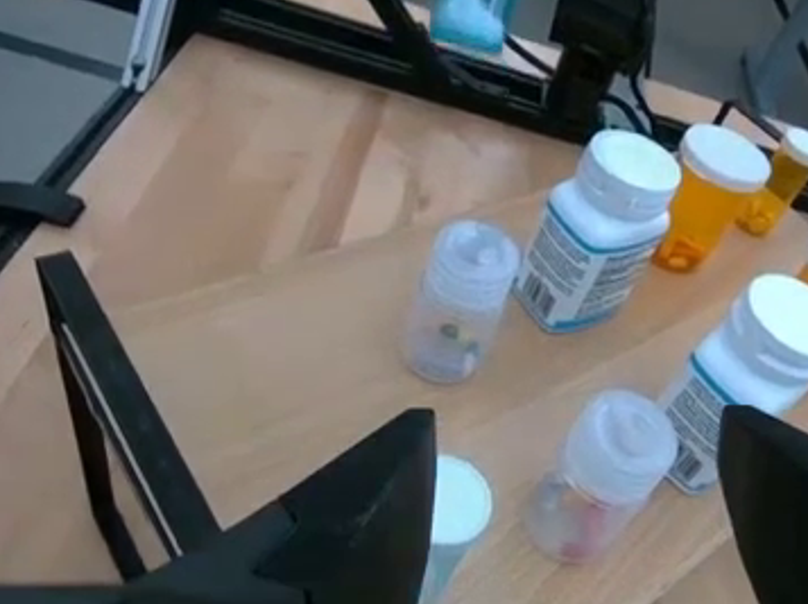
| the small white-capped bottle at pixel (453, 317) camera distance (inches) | 10.3 |
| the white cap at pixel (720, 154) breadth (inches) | 1.7 |
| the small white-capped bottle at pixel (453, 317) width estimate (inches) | 1.2 |
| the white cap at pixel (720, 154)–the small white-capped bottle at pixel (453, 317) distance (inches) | 6.5 |
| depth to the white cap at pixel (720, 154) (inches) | 13.6 |
